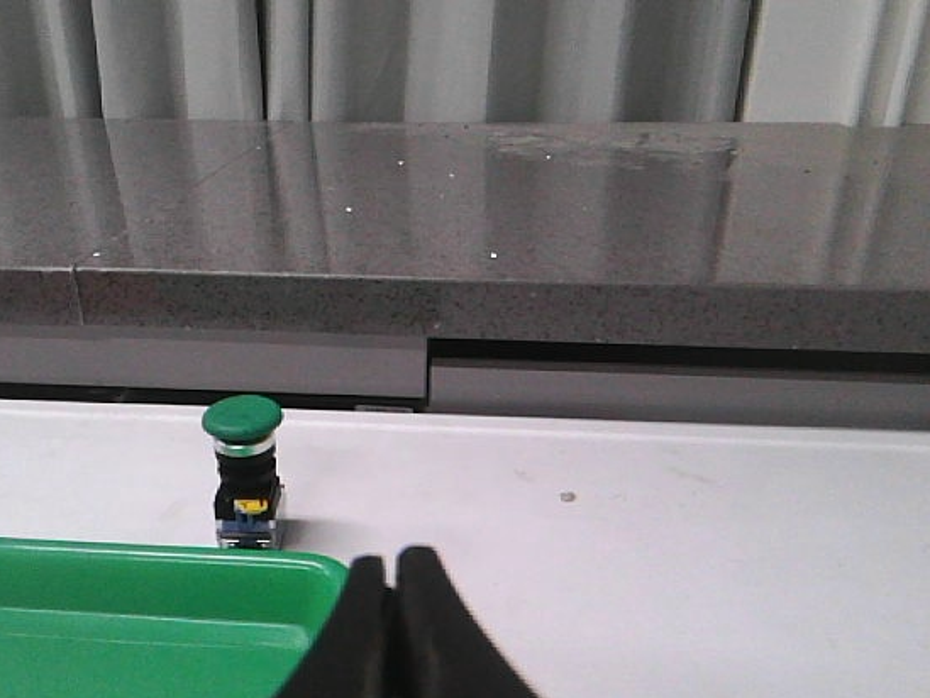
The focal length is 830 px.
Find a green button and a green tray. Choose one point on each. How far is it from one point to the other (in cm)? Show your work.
Green button: pixel (243, 419), depth ≈ 39.5 cm
Green tray: pixel (31, 676), depth ≈ 35.0 cm
Offset in the image plane ≈ 13.2 cm
Depth offset = 39.5 − 35.0 = 4.5 cm
Total distance = √(offset in the image plane² + depth offset²) = √(13.2² + 4.5²) = 13.9 cm
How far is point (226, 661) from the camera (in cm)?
35.7
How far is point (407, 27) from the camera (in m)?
1.014
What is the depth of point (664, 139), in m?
0.922
